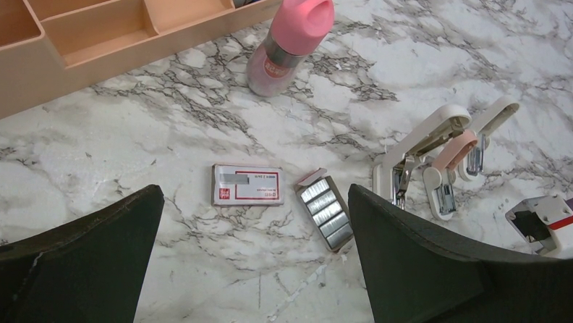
Question: How far is the peach desk organiser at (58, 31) beyond where the jaws currently end, along the gripper axis? Round it.
Answer: 0.15 m from the fingertips.

Question: How far is the fingertip position from the pink-capped bottle? Round it.
Answer: Close to 0.14 m.

Question: Relative to the gripper, is the peach desk organiser on the left?
Answer: Yep.

